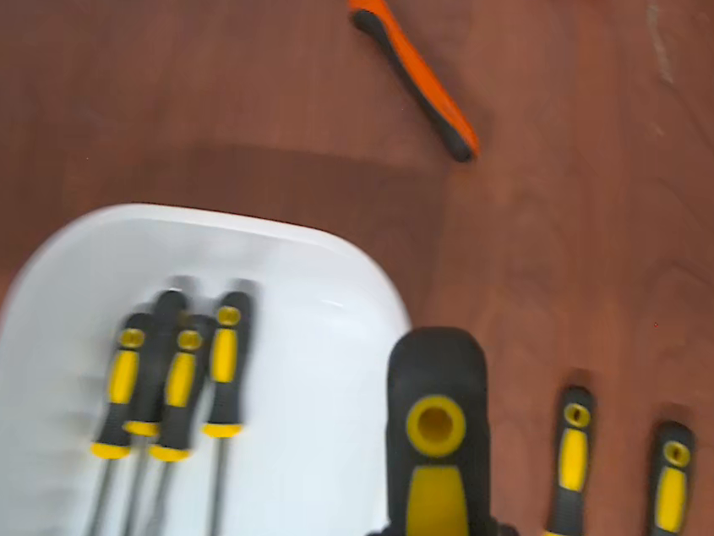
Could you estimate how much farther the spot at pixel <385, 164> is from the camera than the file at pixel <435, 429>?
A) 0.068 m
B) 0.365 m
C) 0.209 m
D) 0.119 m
C
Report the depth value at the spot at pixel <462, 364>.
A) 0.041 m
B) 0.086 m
B
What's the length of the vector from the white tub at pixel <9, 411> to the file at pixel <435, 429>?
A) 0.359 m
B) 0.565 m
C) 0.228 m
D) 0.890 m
C
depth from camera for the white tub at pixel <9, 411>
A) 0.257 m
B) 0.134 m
A
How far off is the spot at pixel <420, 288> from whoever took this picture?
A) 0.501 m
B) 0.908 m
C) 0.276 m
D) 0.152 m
C
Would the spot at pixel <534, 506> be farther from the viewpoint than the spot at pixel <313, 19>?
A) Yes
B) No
B
